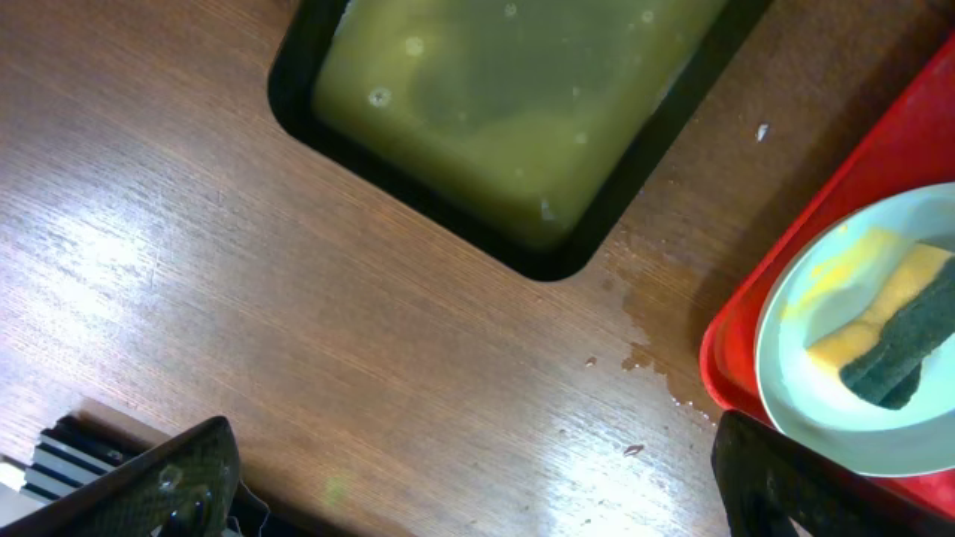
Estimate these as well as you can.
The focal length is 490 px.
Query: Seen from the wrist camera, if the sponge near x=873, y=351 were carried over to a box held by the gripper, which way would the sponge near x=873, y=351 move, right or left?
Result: left
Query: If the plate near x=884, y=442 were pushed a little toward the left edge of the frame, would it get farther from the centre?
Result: no
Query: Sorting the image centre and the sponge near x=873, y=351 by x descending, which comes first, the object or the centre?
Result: the object
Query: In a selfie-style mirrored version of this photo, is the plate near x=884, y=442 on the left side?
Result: yes
